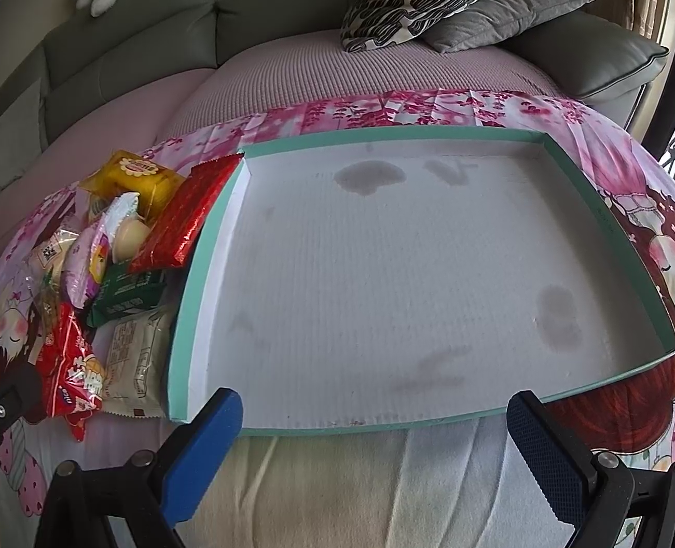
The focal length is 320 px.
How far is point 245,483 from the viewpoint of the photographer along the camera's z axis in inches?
5.34

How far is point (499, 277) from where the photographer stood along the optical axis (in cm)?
18.8

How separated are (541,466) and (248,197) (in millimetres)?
274

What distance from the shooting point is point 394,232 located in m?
0.222

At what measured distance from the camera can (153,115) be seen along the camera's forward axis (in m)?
0.552

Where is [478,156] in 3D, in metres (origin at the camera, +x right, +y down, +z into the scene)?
(0.131, -0.115, 0.270)

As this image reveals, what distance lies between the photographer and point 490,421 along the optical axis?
0.137 meters

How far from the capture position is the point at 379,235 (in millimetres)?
222

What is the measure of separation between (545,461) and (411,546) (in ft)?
0.293

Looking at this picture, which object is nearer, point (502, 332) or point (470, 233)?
point (502, 332)

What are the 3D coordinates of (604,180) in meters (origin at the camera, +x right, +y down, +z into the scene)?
(0.280, -0.108, 0.242)

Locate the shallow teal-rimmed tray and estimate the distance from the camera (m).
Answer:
[610, 222], 0.177 m

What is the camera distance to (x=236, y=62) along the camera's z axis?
0.618 m

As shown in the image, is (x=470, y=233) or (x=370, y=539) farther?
(x=470, y=233)

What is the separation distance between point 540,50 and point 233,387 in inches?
29.25

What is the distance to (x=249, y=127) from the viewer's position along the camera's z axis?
0.363 m

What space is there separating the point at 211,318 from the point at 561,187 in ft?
0.988

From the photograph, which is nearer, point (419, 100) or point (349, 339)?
point (349, 339)
